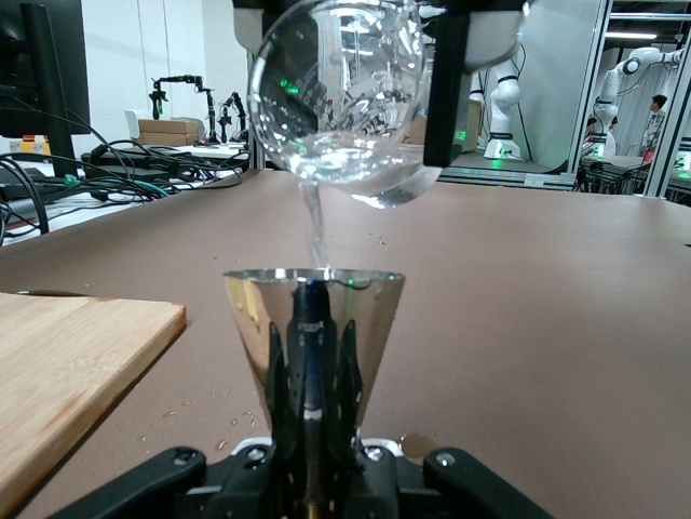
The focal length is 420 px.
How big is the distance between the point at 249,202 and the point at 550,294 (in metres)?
0.566

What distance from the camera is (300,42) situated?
0.780 ft

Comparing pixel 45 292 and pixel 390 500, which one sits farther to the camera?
pixel 45 292

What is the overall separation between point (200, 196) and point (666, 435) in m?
0.818

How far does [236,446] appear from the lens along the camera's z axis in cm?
21.0

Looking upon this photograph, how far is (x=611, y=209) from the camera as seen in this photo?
3.201 ft

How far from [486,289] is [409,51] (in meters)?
0.283

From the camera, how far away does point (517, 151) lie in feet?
7.551

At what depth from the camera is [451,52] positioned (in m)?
0.173

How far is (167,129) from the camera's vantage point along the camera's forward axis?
226.6 cm

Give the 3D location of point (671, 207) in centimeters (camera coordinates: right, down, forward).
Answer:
(80.4, -14.2, 103.6)

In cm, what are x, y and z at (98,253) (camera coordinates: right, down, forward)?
(-28.8, -1.2, 47.8)

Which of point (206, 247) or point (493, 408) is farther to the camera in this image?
point (206, 247)

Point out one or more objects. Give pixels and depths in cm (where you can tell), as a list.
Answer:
- metal cup (314, 324): 9.4 cm
- clear glass (340, 103)

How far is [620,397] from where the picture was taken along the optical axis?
26.7cm

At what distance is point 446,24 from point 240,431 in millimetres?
217

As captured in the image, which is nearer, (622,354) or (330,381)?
(330,381)

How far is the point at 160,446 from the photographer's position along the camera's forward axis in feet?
0.679
